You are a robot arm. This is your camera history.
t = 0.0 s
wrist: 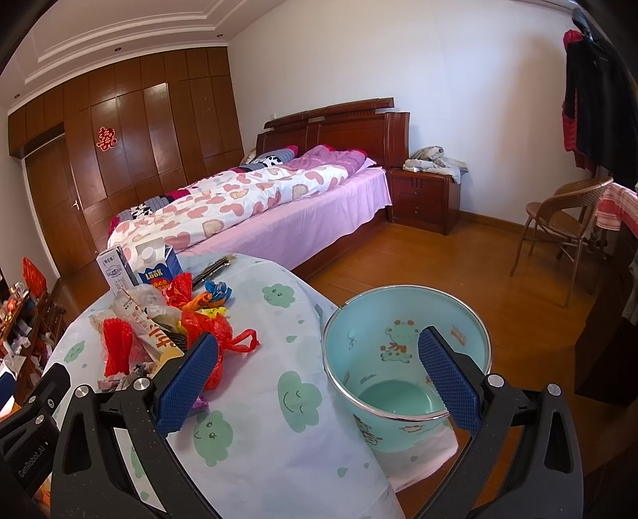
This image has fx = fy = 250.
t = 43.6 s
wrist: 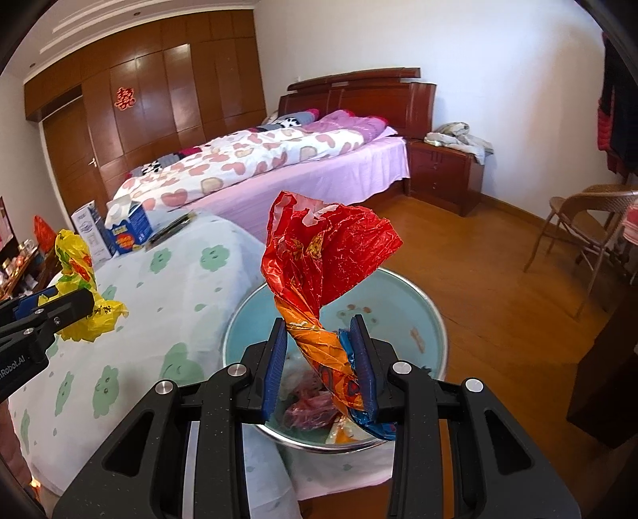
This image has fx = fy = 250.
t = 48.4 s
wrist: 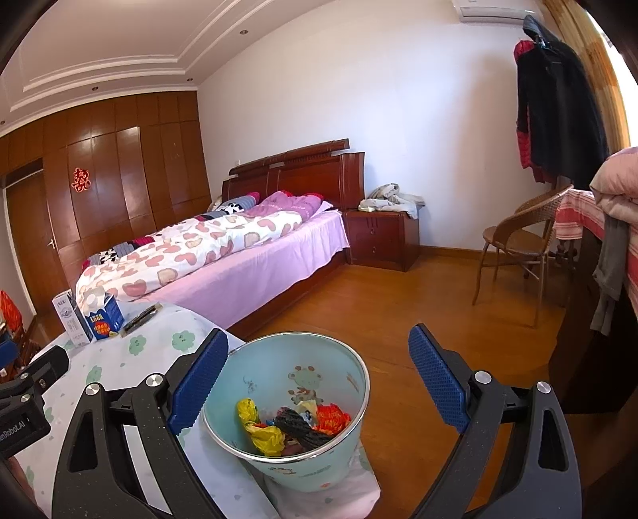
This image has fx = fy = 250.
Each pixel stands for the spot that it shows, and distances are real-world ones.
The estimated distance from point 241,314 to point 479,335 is 1.28 m.
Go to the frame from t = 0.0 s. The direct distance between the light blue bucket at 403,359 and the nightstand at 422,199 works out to 1.61 m.
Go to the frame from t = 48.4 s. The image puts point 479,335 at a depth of 1.02 m.
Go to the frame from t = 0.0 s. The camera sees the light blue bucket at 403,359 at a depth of 0.42 m.
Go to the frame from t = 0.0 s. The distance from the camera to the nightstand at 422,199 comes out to 1.73 m.
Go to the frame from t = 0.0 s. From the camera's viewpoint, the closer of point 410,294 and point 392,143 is point 410,294.
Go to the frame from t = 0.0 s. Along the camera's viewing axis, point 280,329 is 0.30 m out.
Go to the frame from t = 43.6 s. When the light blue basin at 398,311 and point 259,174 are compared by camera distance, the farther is point 259,174.
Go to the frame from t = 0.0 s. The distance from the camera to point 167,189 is 2.90 m.
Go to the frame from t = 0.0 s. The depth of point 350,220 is 1.64 m.
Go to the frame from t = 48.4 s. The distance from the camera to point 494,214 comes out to 1.57 m.
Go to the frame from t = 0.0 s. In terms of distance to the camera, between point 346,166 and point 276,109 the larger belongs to point 276,109.
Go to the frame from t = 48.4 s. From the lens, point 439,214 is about 1.86 m away.
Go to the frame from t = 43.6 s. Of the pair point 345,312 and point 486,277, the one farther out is point 486,277.
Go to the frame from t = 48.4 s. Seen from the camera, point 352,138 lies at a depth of 2.06 m.
